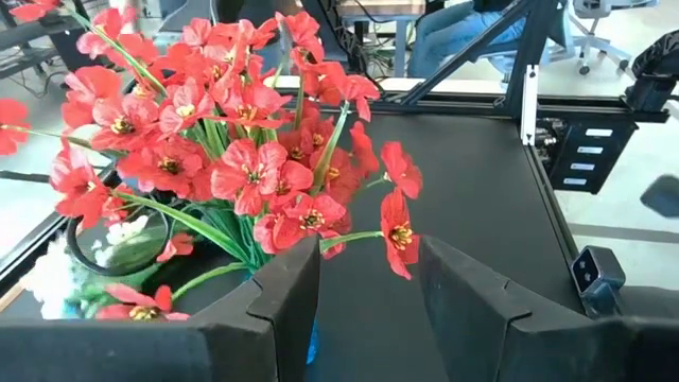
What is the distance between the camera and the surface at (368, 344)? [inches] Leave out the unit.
15.0
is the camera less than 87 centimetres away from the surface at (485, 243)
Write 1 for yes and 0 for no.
1
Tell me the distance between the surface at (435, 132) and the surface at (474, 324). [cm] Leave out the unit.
68.4
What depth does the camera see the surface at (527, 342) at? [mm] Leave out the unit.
55
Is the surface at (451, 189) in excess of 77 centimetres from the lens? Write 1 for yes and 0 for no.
0
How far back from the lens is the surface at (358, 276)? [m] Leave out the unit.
0.451
